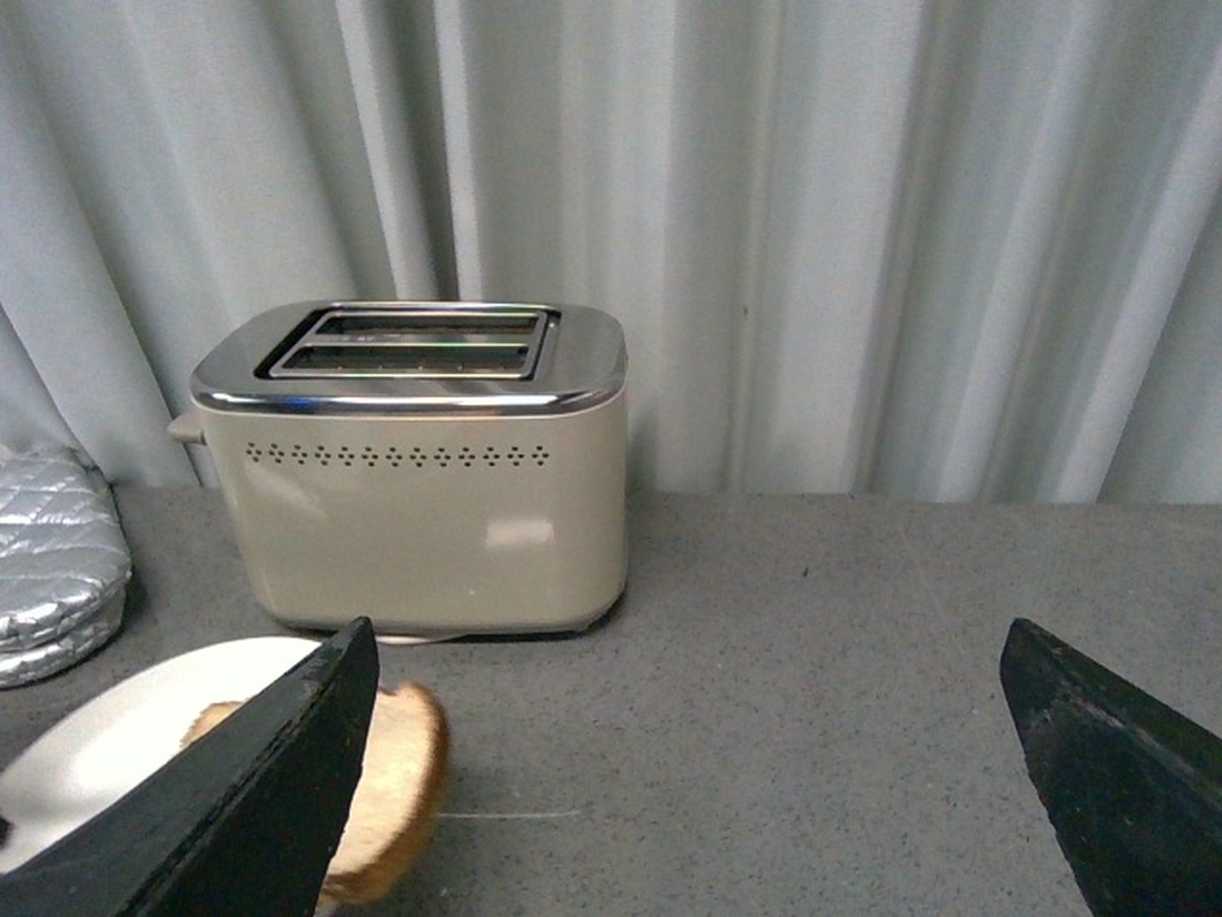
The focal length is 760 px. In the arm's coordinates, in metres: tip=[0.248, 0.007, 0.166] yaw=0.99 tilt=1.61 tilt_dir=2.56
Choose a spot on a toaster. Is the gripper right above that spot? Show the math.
Toaster: at (422, 457)
Going straight down, the gripper lands: below the image
Gap right in the image ≈ -0.116 m
Gap up in the image ≈ 0.295 m
Image right, in the arm's axes = (cos(yaw), sin(yaw)) = (cos(0.99), sin(0.99)) = (0.549, 0.836)
Image up, in the arm's axes = (-sin(yaw), cos(yaw)) = (-0.836, 0.549)
Move = gap right × image right + gap up × image up = -0.116 × (0.549, 0.836) + 0.295 × (-0.836, 0.549) = (-0.310, 0.065) m
Goal = tip + move = (0.248, 0.007) + (-0.310, 0.065) = (-0.062, 0.072) m
Length of the move = √((-0.310)² + 0.065²) = 0.317 m
Lined up (within 0.02 m)? 0.317 ≥ 0.02, so no
